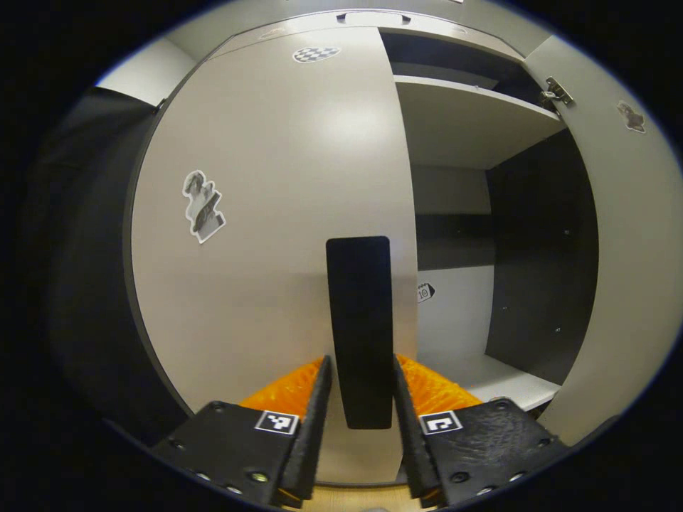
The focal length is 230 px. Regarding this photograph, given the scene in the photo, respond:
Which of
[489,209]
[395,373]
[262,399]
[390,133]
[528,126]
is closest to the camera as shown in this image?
[262,399]

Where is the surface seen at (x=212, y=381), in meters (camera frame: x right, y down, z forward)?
(-0.119, 0.124, 0.149)

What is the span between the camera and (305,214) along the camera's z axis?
146 millimetres

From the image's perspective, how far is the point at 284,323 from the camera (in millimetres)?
148

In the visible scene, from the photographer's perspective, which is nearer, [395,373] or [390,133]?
[395,373]

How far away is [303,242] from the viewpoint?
0.147m

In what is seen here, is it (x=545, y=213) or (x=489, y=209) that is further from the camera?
(x=489, y=209)

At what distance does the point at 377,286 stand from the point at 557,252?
0.929 feet

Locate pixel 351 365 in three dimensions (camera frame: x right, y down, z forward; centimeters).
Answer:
(0.5, 7.2, 11.8)

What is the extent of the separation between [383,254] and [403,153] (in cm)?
9.1

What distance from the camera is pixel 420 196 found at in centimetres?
43.2

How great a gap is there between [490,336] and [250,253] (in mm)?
488

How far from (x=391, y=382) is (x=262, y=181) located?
0.558ft

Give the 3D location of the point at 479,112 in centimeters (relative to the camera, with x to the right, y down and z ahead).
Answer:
(15.9, -20.1, 18.3)

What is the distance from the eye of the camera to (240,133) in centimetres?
14.6

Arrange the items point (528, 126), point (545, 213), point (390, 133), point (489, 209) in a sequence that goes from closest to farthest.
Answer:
point (390, 133)
point (528, 126)
point (545, 213)
point (489, 209)

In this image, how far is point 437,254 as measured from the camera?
43.7 cm

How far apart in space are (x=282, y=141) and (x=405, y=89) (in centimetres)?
14.6

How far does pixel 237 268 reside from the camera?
148mm

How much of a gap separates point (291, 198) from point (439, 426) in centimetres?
15.9

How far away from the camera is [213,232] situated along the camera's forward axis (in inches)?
5.81

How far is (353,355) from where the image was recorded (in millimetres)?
117

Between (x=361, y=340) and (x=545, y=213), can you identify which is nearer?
(x=361, y=340)
